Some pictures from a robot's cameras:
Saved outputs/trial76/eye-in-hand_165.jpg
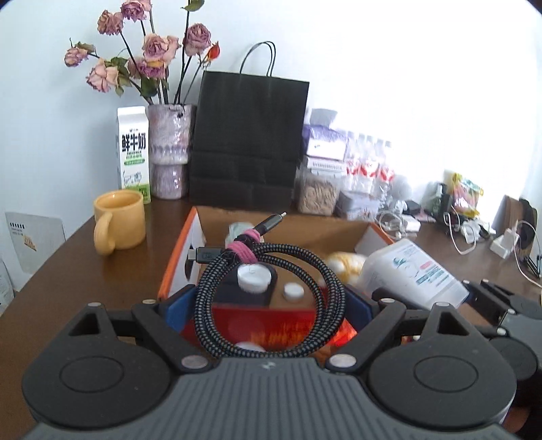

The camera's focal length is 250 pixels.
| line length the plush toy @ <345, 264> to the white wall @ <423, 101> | 26.7 in |
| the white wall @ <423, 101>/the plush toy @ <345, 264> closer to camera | The plush toy |
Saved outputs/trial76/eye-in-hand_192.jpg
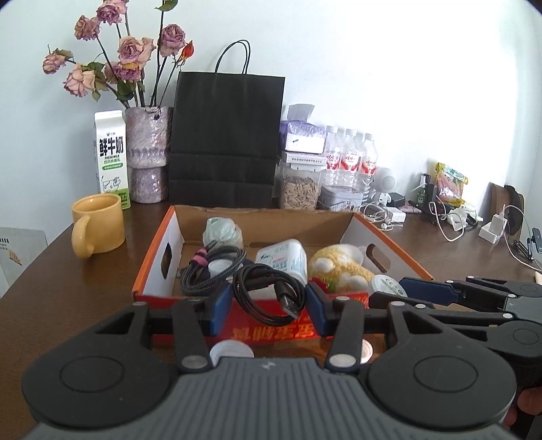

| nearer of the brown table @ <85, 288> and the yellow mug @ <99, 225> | The brown table |
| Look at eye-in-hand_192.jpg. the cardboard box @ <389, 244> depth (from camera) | 13.8 in |
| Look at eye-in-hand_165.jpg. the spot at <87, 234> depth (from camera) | 15.9 in |
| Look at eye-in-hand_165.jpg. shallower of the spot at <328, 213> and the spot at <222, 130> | The spot at <222, 130> |
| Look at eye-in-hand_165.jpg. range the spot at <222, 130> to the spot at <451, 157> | 30.8 in |
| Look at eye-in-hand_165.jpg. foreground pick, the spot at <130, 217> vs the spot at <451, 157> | The spot at <130, 217> |
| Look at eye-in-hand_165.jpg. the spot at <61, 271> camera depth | 11.7 in |
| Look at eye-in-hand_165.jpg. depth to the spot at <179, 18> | 19.2 in |
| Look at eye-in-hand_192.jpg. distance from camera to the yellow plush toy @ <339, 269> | 12.0 in |
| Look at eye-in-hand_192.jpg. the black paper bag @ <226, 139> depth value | 21.8 in |
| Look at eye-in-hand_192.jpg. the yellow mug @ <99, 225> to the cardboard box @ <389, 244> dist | 17.8 in |
